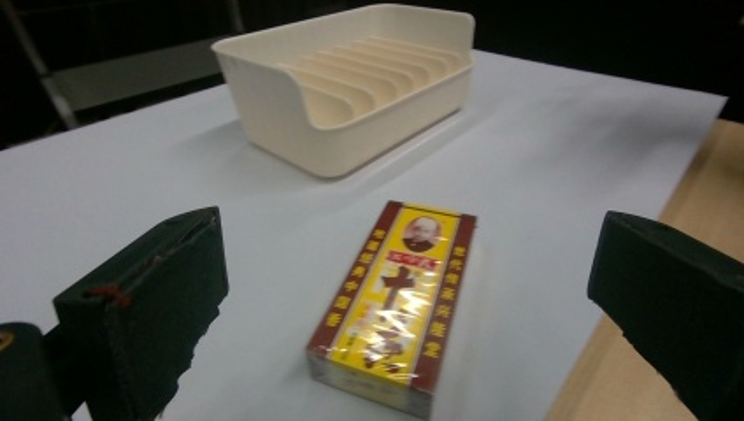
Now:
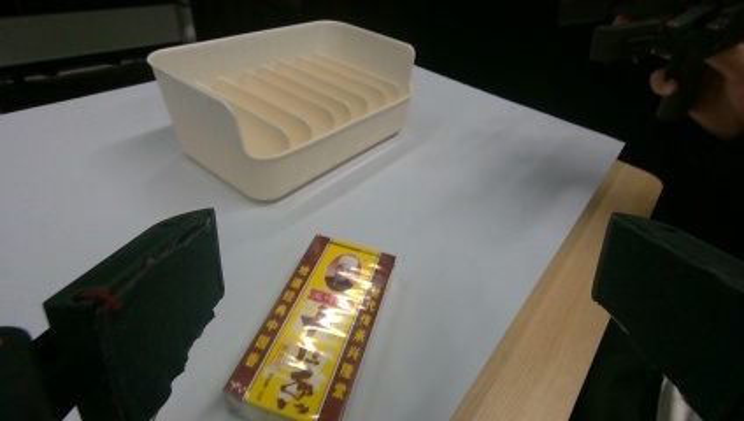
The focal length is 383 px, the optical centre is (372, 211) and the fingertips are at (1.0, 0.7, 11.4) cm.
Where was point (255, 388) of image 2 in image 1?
[339, 347]
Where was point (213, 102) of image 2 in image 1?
[276, 73]
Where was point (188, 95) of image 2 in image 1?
[252, 76]
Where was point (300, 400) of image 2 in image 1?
[390, 359]
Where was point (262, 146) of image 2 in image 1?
[326, 118]
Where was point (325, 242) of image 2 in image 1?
[398, 207]
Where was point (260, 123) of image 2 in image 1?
[323, 96]
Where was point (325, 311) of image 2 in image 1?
[407, 271]
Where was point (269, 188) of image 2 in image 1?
[335, 163]
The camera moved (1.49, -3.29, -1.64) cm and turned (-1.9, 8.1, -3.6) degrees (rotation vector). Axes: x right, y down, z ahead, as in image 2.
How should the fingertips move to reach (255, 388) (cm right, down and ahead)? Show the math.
Match in image 1: (339, 347)
Lens distortion: small
With the camera's turn undone = (339, 347) rotated by (1.9, -8.1, 3.6) degrees = (276, 332)
Shift in y = 332 - 388 = -56 px
Pixels from centre = 332 - 211 = 121 px
Depth = (focal length * move down - pixels from centre * move ahead) / shift = (383 * (-3.29) - 121 * (-1.64)) / (-56) = (-1260.07 - (-198.44)) / (-56) = -1061.63 / (-56) = 19.0 cm
Right of the camera: about -5.8 cm
Down from the camera: about 8.9 cm
Offset = (right, down, depth) - fingertips = (-5.8, 8.9, 19.0) - (1.0, 0.7, 11.4) = (-6.8, 8.2, 7.6) cm
Between the fingers? no
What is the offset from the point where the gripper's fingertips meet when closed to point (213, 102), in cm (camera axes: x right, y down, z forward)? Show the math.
Match in image 1: (276, 73)
Lens distortion: small
With the camera's turn undone = (276, 73) rotated by (1.9, -8.1, 3.6) degrees = (224, 44)
Shift in y = 44 - 102 = -58 px
Pixels from centre = 44 - 211 = -167 px
Depth = (focal length * move down - pixels from centre * move ahead) / shift = (383 * (-3.29) - (-167) * (-1.64)) / (-58) = (-1260.07 - 273.88) / (-58) = -1533.95 / (-58) = 26.4 cm
Right of the camera = (x - centre x) * depth / focal length = (213 - 372) * 26.4 / 383 = -11.0 cm
Down from the camera = (y - centre y) * depth / focal length = (102 - 211) * 26.4 / 383 = -7.5 cm
Offset = (right, down, depth) - fingertips = (-11.0, -7.5, 26.4) - (1.0, 0.7, 11.4) = (-12.0, -8.2, 15.0) cm
Between the fingers? no
